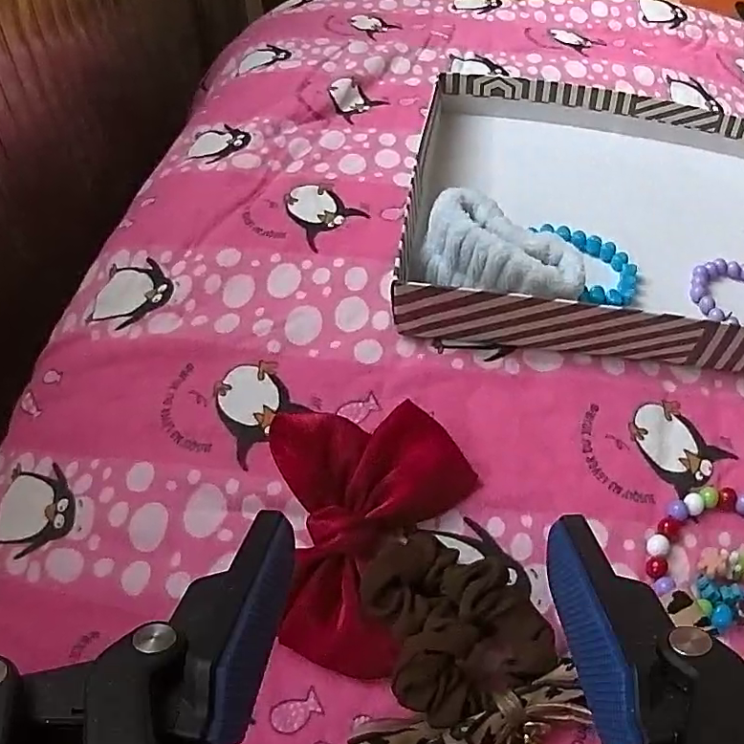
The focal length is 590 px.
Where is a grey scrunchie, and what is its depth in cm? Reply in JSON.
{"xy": [489, 239], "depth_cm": 25.3}
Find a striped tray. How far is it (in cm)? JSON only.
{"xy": [551, 328], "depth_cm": 26.3}
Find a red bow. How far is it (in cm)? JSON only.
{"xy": [367, 500], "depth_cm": 21.8}
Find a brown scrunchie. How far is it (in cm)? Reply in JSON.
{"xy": [453, 633], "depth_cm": 17.7}
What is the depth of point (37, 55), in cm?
34.4
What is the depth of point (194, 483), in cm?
23.3
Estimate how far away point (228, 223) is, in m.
0.325
